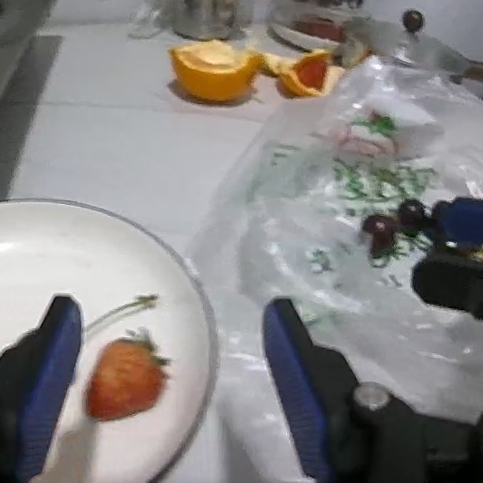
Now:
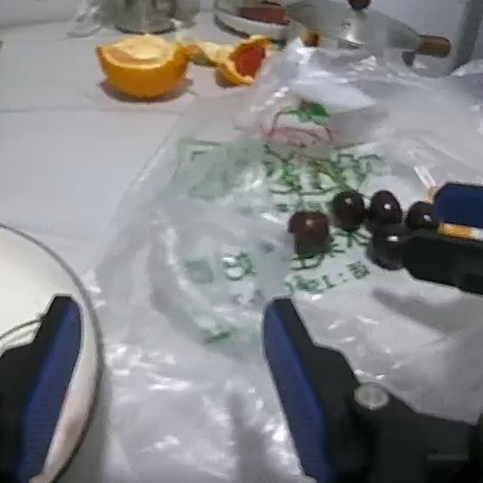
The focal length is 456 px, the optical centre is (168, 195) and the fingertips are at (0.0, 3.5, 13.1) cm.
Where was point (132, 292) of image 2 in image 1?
[224, 282]
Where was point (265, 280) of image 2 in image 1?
[343, 276]
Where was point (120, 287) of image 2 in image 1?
[213, 276]
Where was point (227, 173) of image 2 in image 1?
[302, 176]
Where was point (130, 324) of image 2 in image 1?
[225, 310]
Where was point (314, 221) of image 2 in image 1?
[385, 224]
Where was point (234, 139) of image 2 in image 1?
[311, 146]
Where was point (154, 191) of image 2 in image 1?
[242, 188]
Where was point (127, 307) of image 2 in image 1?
[221, 295]
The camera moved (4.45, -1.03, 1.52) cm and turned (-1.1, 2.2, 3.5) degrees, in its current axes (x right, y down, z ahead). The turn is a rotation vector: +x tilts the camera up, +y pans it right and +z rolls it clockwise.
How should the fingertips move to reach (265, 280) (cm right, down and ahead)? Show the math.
In image 1: (343, 276)
Lens distortion: too large to triangulate
Estimated depth ≈ 25.5 cm
Right of the camera ≈ 5.6 cm
Down from the camera ≈ 4.9 cm
Offset = (right, down, depth) − fingertips = (5.6, 4.9, 25.5) − (0.0, 3.5, 13.1) = (5.6, 1.4, 12.4) cm
Between the fingers? no
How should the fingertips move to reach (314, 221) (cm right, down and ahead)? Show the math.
In image 1: (385, 224)
Lens distortion: too large to triangulate
Estimated depth ≈ 26.5 cm
Right of the camera ≈ 8.8 cm
Down from the camera ≈ 1.6 cm
Offset = (right, down, depth) − fingertips = (8.8, 1.6, 26.5) − (0.0, 3.5, 13.1) = (8.8, -1.9, 13.4) cm
Between the fingers? no
